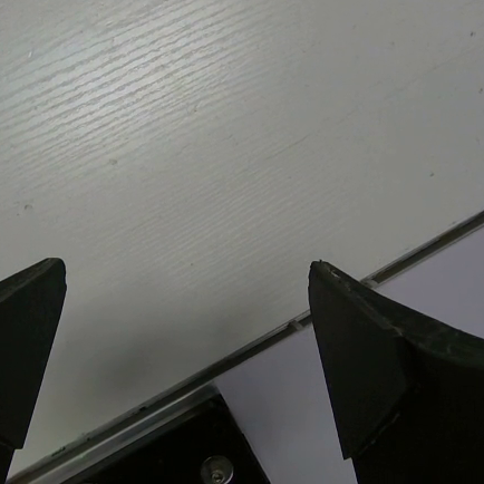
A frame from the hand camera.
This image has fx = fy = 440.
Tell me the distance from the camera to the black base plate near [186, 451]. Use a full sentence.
The picture puts the black base plate near [186, 451] at a depth of 10.2 inches.

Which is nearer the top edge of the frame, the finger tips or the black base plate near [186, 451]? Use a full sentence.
The finger tips are closer to the top edge than the black base plate near [186, 451].

